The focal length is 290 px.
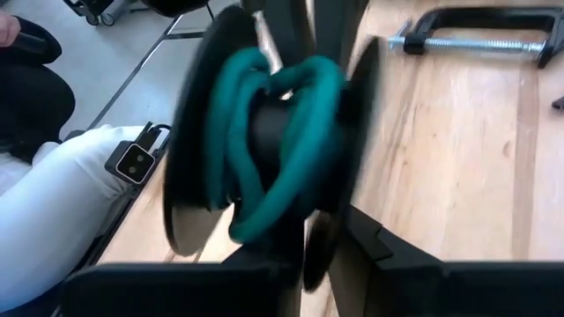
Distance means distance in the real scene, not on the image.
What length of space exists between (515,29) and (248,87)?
1.232 ft

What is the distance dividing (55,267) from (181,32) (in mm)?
2439

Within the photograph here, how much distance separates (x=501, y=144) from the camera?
0.26 m

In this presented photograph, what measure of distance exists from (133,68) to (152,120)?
0.85 m

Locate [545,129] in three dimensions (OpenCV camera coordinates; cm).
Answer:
(23.5, -2.5, 25.0)

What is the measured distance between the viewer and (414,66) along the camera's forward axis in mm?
338

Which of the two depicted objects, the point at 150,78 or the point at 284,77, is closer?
the point at 284,77

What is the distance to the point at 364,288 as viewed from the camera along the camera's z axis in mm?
64

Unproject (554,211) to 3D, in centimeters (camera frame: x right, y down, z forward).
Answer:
(21.0, 4.2, 21.6)

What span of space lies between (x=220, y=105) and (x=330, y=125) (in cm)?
3.0

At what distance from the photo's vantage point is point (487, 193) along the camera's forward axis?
0.24 meters

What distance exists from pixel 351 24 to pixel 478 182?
0.711ft

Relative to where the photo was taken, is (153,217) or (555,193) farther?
(153,217)

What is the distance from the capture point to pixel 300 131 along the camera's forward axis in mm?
75

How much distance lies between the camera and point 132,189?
0.39 meters

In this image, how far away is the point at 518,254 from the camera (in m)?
0.21

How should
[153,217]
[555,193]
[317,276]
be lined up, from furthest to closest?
[153,217]
[555,193]
[317,276]

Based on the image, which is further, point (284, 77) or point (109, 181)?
point (109, 181)

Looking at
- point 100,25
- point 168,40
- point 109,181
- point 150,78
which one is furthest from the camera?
point 100,25

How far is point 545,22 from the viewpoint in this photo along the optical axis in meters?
0.29

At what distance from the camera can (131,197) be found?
15.33 inches

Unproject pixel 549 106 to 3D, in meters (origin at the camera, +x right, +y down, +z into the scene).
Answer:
(0.246, -0.046, 0.258)

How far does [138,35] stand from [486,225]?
3.30 metres
